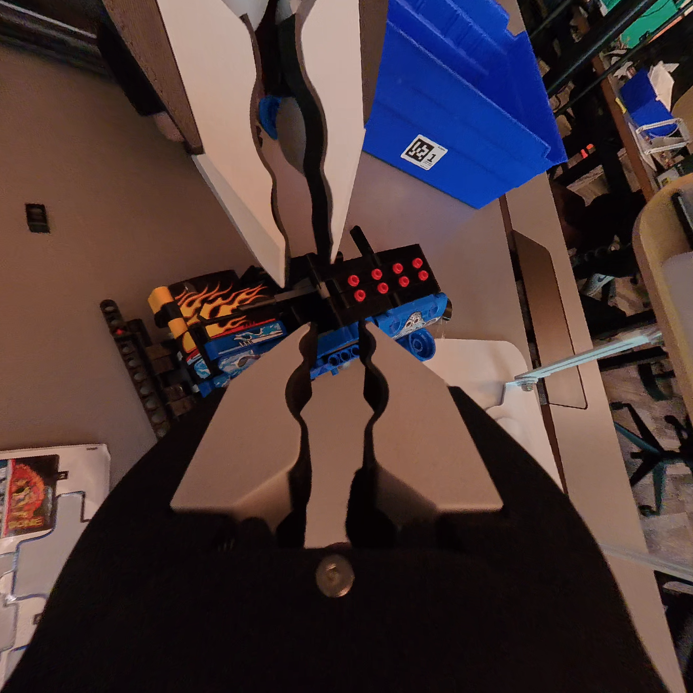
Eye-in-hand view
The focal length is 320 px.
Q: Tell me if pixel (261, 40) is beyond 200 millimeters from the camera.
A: No.
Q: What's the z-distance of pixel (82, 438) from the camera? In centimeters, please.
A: 15.4 centimeters.
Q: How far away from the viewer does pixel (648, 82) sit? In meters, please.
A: 1.561 meters.
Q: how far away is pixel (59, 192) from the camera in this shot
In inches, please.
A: 7.2 inches.
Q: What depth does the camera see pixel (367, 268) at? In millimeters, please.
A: 171 millimeters.
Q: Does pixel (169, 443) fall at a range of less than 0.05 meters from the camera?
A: No.
